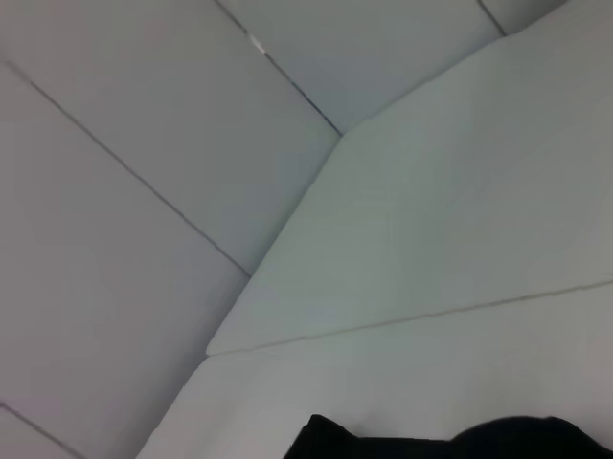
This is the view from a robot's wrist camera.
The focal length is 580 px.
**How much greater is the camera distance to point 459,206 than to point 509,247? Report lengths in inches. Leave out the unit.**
4.9

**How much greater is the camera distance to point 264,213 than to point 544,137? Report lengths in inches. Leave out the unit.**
18.4

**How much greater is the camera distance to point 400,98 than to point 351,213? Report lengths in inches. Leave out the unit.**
8.9

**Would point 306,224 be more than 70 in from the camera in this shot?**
no

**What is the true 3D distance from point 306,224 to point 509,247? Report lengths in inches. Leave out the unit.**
20.1

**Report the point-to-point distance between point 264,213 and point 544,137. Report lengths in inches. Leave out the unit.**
22.9

